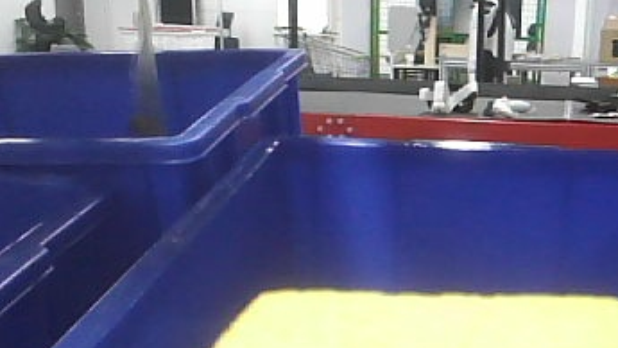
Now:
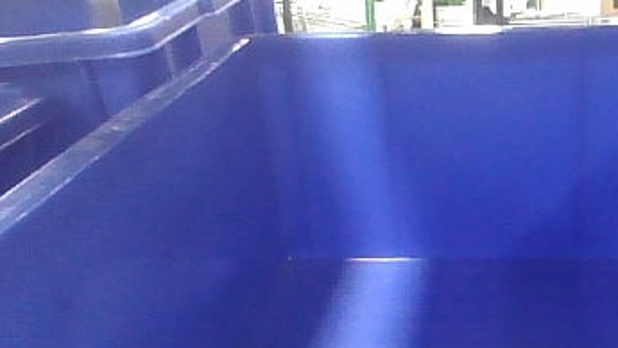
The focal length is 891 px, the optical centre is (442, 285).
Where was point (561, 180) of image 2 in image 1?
[544, 276]
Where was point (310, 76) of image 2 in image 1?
[332, 174]
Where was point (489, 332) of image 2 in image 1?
out of view
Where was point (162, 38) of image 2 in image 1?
[207, 146]
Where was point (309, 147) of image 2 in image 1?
[324, 234]
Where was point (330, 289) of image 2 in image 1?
out of view
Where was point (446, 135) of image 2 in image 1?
[446, 231]
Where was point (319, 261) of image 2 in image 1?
hidden
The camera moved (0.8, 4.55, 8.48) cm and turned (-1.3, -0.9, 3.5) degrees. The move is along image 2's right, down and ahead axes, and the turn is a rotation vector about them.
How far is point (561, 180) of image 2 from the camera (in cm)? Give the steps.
Same point in image 1: (544, 276)
Lens distortion: small
With the camera's turn undone = (544, 276) rotated by (1.3, 0.9, -3.5) degrees = (557, 249)
Parallax in y = 249 - 180 = 69 px
Pixels from centre = 249 - 285 = -36 px
Depth = (focal length * move down - pixels from centre * move ahead) / parallax = (891 * 4.55 - (-36) * 8.48) / 69 = (4054.05 - (-305.28)) / 69 = 4359.33 / 69 = 63.2 cm
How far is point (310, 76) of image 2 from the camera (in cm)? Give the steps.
Same point in image 1: (332, 174)
Lens distortion: small
With the camera's turn undone = (332, 174) rotated by (1.3, 0.9, -3.5) degrees = (339, 160)
Parallax in y = 160 - 76 = 84 px
Pixels from centre = 160 - 285 = -125 px
Depth = (focal length * move down - pixels from centre * move ahead) / parallax = (891 * 4.55 - (-125) * 8.48) / 84 = (4054.05 - (-1060)) / 84 = 5114.05 / 84 = 60.9 cm
